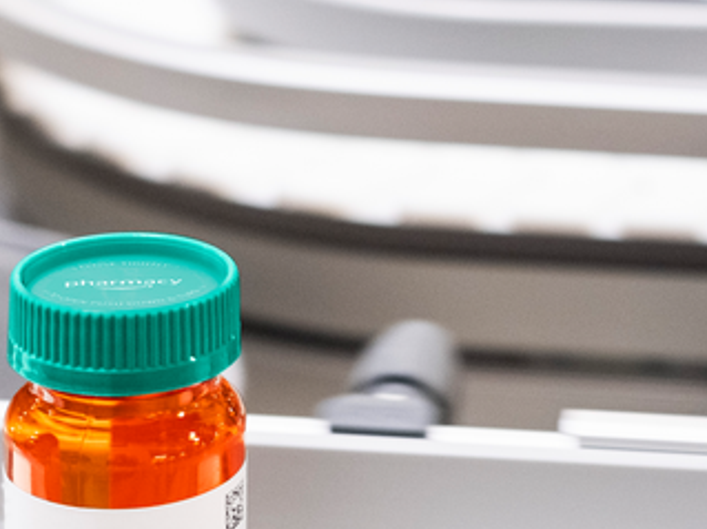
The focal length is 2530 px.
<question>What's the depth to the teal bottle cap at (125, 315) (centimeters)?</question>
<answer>Somewhere near 43.4cm.</answer>
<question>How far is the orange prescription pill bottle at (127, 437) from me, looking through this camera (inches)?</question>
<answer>Maybe 17.6in.</answer>
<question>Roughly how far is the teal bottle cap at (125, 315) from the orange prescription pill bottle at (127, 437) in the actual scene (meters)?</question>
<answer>0.025m</answer>
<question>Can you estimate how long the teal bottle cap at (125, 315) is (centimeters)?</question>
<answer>4.0cm or so.</answer>
